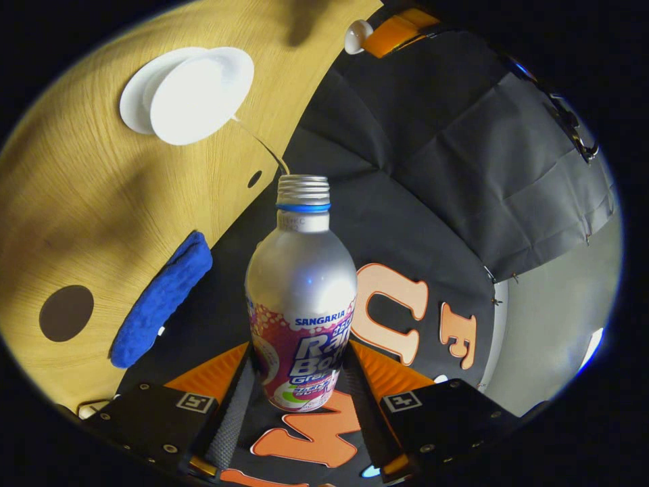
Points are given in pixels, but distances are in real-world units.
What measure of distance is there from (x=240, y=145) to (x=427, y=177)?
685 millimetres

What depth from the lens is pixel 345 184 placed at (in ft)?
2.10

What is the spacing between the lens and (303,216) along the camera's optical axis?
94 millimetres

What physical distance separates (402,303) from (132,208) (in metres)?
0.64

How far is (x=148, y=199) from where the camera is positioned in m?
0.16

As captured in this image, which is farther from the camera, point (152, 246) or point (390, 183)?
point (390, 183)

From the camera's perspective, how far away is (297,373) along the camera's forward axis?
10.0cm

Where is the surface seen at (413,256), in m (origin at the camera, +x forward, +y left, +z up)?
(0.677, -0.296, -0.047)

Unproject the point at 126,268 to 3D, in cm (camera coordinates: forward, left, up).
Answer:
(17.5, 23.1, -3.3)

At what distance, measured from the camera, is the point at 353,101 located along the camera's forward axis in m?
0.59

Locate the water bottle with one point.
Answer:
[300,297]

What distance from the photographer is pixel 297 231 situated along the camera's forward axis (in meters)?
0.10

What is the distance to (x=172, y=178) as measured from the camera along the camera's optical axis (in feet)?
0.61

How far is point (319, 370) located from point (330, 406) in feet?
1.32

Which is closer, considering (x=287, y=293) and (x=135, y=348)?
(x=287, y=293)

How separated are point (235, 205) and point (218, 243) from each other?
112 millimetres

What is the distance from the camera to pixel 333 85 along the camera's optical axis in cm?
57.0
